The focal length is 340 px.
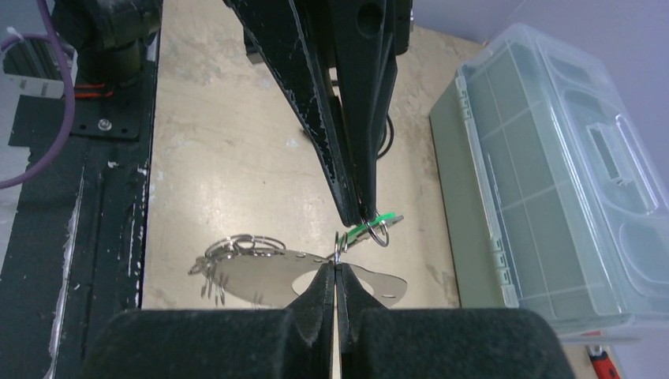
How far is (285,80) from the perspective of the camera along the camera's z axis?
11.6 cm

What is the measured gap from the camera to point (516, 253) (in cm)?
40.8

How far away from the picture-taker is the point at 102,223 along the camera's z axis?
0.36m

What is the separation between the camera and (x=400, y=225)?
51.4 cm

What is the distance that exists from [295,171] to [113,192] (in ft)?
0.72

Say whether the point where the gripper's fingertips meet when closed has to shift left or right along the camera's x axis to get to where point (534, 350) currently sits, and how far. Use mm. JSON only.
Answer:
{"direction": "right", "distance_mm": 20}

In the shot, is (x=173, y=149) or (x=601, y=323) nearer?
(x=601, y=323)

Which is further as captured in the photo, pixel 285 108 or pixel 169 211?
pixel 285 108

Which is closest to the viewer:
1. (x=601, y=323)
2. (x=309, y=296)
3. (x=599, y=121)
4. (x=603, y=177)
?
(x=309, y=296)

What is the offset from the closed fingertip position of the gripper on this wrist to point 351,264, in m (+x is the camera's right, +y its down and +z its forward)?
(0.016, 0.065, 0.301)

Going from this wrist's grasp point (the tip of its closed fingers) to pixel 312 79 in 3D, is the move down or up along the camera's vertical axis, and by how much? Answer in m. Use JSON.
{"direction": "up", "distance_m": 0.065}

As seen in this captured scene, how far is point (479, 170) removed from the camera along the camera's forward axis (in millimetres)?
470

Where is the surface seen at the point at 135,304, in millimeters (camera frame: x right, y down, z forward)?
(-207, 111, 342)

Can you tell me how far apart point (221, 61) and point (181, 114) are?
0.381ft

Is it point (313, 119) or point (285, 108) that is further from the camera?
point (285, 108)

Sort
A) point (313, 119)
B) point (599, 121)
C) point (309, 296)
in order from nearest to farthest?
point (309, 296)
point (313, 119)
point (599, 121)

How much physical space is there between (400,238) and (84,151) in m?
0.41

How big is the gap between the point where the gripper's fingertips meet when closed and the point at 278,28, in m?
0.09

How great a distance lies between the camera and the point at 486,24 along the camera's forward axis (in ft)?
2.70

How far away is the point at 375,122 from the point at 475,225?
1.234 feet

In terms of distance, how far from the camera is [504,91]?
1.543 feet

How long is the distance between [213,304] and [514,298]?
0.34 meters

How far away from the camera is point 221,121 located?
0.47 meters

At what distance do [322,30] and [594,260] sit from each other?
1.178 ft

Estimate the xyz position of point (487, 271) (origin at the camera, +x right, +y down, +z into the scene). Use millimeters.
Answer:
(188, 99, 438)

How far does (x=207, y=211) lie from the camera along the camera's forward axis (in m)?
0.41

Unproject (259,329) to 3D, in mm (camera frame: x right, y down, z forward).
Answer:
(-8, 13, 33)
